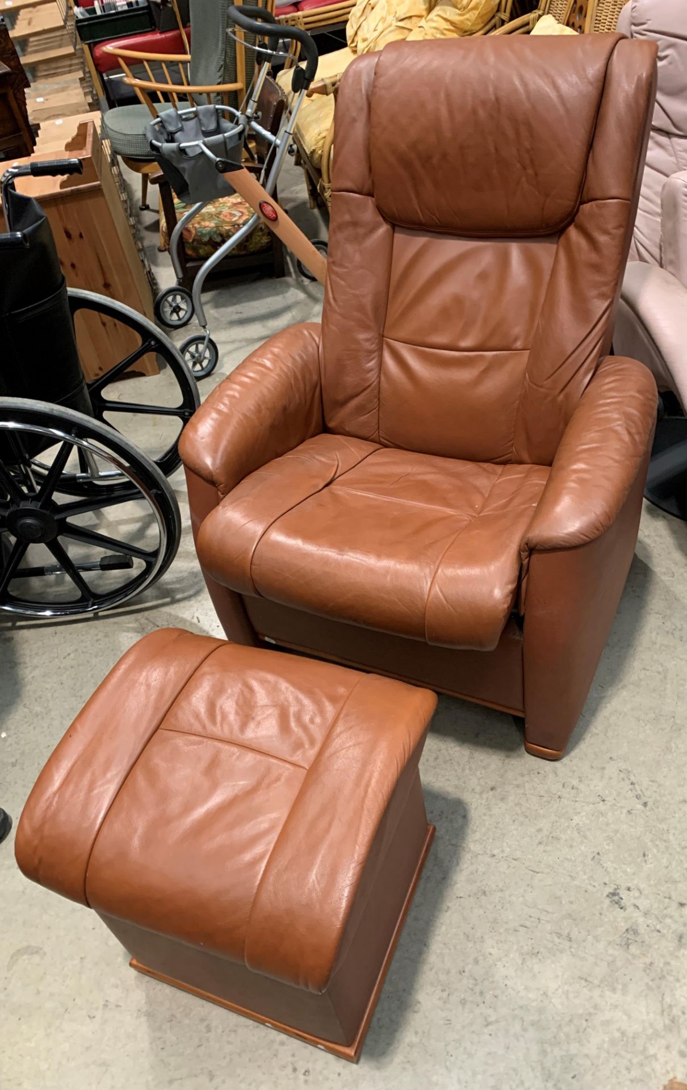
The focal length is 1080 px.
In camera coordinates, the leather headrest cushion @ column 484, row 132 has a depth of 1.87 meters.
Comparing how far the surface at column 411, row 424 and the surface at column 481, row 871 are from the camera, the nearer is the surface at column 481, row 871.
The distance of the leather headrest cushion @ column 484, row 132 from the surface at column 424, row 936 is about 1.35 meters.
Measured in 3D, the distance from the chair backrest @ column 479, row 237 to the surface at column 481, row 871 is 1.13 meters.
